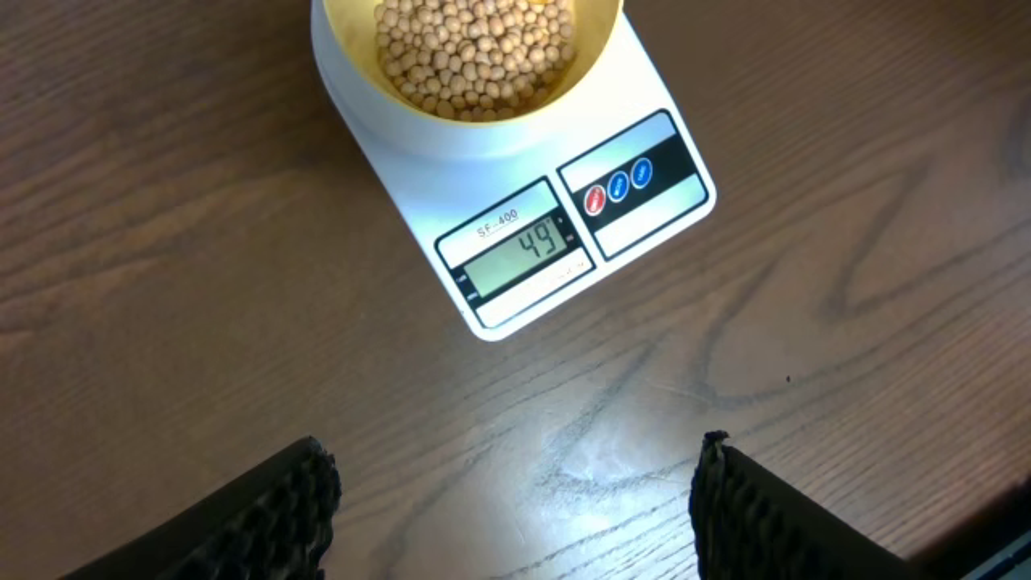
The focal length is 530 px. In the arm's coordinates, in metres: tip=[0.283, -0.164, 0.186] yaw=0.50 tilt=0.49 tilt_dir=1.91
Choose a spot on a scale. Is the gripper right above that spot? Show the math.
Scale: pixel (540, 169)
Where the gripper would land: (487, 361)
Error right in the picture ≈ 0.025 m
Error up in the picture ≈ 0.099 m
Picture right, in the arm's axes = (cos(yaw), sin(yaw)) = (cos(0.50), sin(0.50)) = (0.878, 0.479)
Picture up, in the arm's axes = (-sin(yaw), cos(yaw)) = (-0.479, 0.878)
Move = error right × picture right + error up × picture up = 0.025 × (0.878, 0.479) + 0.099 × (-0.479, 0.878) = (-0.025, 0.099) m
New position = tip + move = (0.283, -0.164) + (-0.025, 0.099) = (0.258, -0.065) m
Distance to move = √((-0.025)² + 0.099²) = 0.102 m
Lined up (within 0.02 m)? 0.102 ≥ 0.02, so no
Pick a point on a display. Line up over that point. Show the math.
Display: pixel (524, 250)
Where the gripper would land: (487, 361)
Error right in the picture ≈ 0.017 m
Error up in the picture ≈ 0.059 m
Picture right, in the arm's axes = (cos(yaw), sin(yaw)) = (cos(0.50), sin(0.50)) = (0.878, 0.479)
Picture up, in the arm's axes = (-sin(yaw), cos(yaw)) = (-0.479, 0.878)
Move = error right × picture right + error up × picture up = 0.017 × (0.878, 0.479) + 0.059 × (-0.479, 0.878) = (-0.013, 0.060) m
New position = tip + move = (0.283, -0.164) + (-0.013, 0.060) = (0.270, -0.104) m
Distance to move = √((-0.013)² + 0.060²) = 0.061 m
Lined up to begin with (within 0.02 m)? 0.061 ≥ 0.02, so no
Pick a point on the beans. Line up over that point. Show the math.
Beans: pixel (476, 58)
Where the gripper would land: (487, 361)
Error right in the picture ≈ -0.009 m
Error up in the picture ≈ 0.140 m
Picture right, in the arm's axes = (cos(yaw), sin(yaw)) = (cos(0.50), sin(0.50)) = (0.878, 0.479)
Picture up, in the arm's axes = (-sin(yaw), cos(yaw)) = (-0.479, 0.878)
Move = error right × picture right + error up × picture up = -0.009 × (0.878, 0.479) + 0.140 × (-0.479, 0.878) = (-0.075, 0.119) m
New position = tip + move = (0.283, -0.164) + (-0.075, 0.119) = (0.208, -0.045) m
Distance to move = √((-0.075)² + 0.119²) = 0.141 m
Lined up to begin with (within 0.02 m)? 0.141 ≥ 0.02, so no
